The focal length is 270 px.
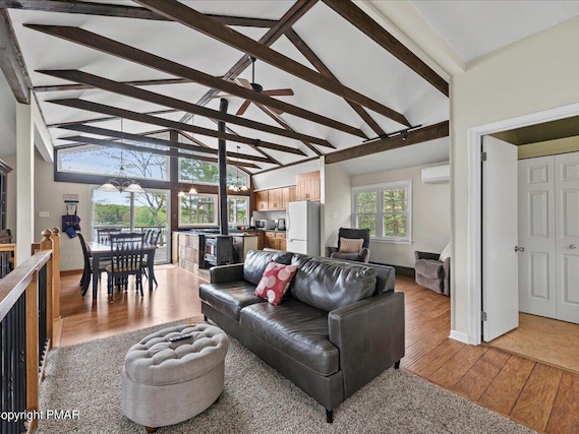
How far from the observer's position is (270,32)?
10.4 feet

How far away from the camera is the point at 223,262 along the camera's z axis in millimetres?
5244

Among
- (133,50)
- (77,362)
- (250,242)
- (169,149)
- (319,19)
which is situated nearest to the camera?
(77,362)

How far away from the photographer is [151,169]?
22.7ft

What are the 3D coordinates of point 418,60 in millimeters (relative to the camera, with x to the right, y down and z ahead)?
(1460, -1789, 3157)

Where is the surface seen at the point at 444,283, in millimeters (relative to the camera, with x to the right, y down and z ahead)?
(2357, 1016, 4271)

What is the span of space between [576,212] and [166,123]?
5517 mm

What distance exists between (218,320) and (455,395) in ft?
6.72

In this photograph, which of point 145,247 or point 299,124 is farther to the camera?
point 299,124

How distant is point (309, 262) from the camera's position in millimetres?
2632

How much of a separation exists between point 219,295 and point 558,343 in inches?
130

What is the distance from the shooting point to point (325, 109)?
4992 mm

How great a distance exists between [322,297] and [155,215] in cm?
610

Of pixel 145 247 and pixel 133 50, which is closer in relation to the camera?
pixel 133 50

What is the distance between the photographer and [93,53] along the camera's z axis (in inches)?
110

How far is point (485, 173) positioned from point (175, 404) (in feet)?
10.4

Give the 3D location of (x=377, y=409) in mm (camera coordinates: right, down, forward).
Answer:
(547, 1219, 1739)

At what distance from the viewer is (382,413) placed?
1.71 meters

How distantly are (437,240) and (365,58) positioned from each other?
11.7 ft

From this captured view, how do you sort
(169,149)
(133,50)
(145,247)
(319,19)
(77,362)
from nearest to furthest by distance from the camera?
(77,362) → (133,50) → (319,19) → (145,247) → (169,149)

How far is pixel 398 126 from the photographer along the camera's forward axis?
4.89 meters

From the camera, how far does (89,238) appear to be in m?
6.01

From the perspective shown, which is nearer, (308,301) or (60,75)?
(308,301)
